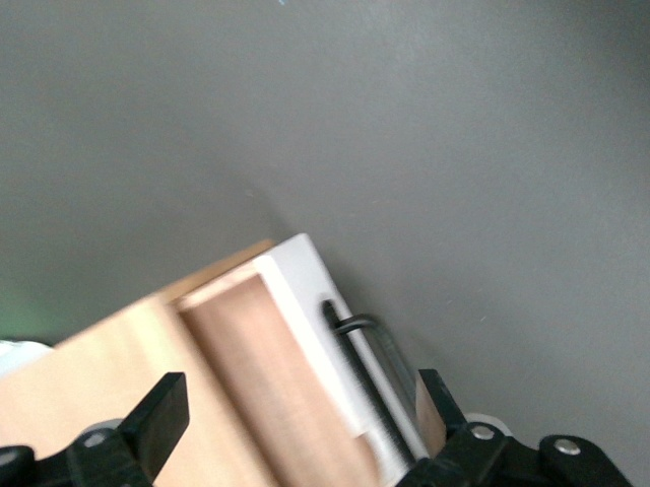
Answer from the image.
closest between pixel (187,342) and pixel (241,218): pixel (187,342)
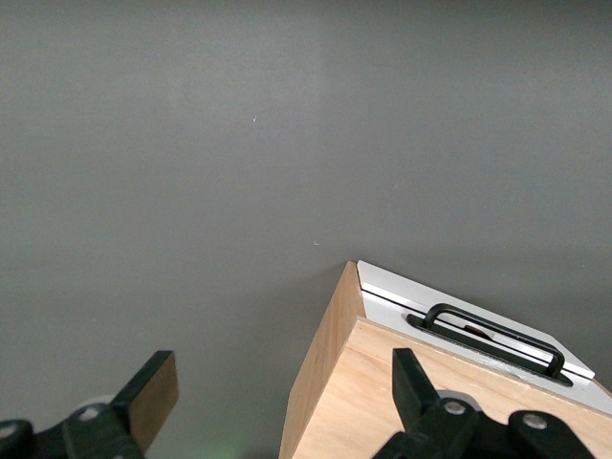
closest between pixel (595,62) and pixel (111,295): pixel (595,62)
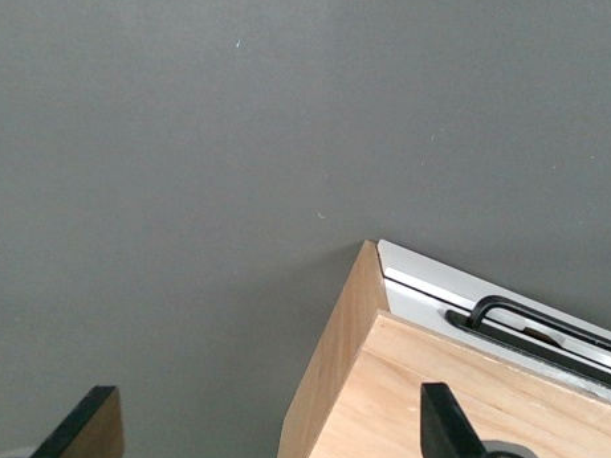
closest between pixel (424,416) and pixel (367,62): pixel (424,416)
